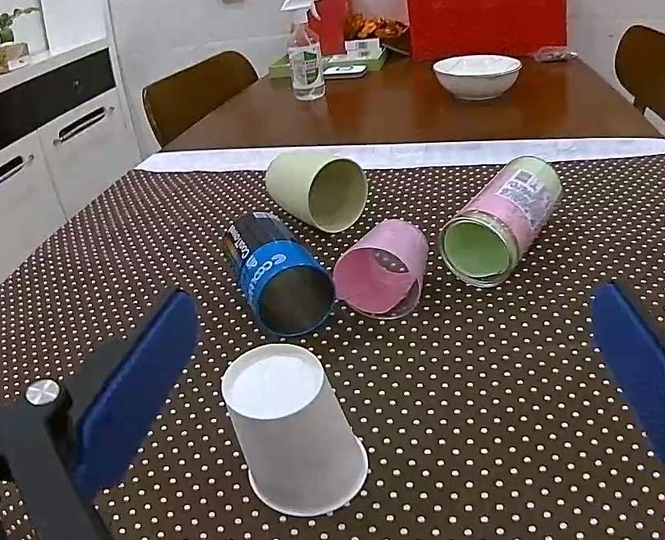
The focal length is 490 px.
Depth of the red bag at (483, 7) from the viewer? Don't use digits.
One hundred four centimetres
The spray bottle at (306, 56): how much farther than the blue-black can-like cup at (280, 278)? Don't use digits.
Fifty-four centimetres
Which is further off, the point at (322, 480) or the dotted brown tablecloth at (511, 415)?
The dotted brown tablecloth at (511, 415)
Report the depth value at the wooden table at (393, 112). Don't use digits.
Eighty-three centimetres
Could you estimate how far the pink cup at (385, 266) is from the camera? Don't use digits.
Forty centimetres
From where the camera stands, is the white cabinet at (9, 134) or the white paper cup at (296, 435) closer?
The white paper cup
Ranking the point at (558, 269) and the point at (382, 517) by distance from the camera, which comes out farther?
The point at (558, 269)
